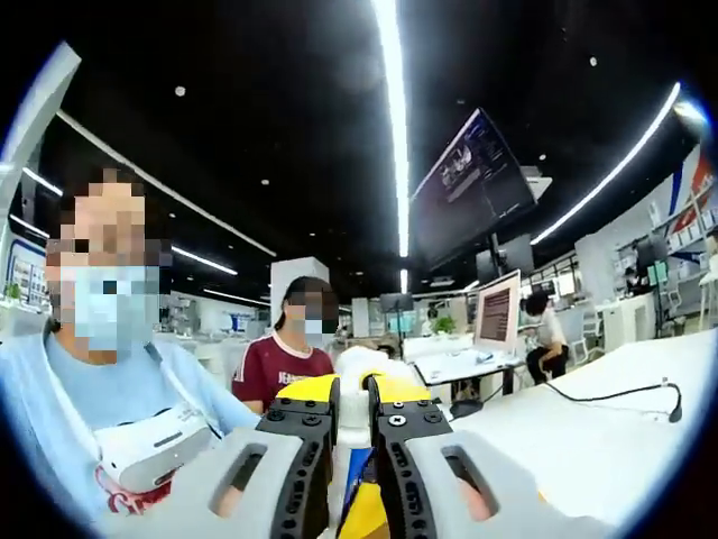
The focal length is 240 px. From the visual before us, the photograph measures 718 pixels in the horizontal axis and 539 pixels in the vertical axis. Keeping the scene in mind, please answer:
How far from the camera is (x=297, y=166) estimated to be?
2.576 m

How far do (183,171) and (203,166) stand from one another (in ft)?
1.047

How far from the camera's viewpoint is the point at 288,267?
491.1 cm

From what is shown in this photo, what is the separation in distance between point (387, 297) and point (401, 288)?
5.306 ft

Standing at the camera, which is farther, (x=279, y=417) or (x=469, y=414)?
(x=469, y=414)

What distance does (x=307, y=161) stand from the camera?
2.492 metres

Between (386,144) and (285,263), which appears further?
(285,263)

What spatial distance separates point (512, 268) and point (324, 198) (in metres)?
2.542

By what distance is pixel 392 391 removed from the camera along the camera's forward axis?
0.087 meters

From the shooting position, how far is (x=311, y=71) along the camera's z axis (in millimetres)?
1414

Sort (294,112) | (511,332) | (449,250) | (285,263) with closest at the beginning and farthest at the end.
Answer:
(511,332), (449,250), (294,112), (285,263)

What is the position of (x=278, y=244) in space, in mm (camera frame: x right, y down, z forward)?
(-1520, -490, 4472)

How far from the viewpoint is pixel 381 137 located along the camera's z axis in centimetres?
221.6

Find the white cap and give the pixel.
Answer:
(353, 407)

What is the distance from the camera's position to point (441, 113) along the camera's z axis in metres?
1.876

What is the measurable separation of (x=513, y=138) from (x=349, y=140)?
75.41 inches

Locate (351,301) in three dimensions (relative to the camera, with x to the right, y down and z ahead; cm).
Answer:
(-11.7, 82.6, 604.2)

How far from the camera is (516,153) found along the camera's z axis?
2191 millimetres
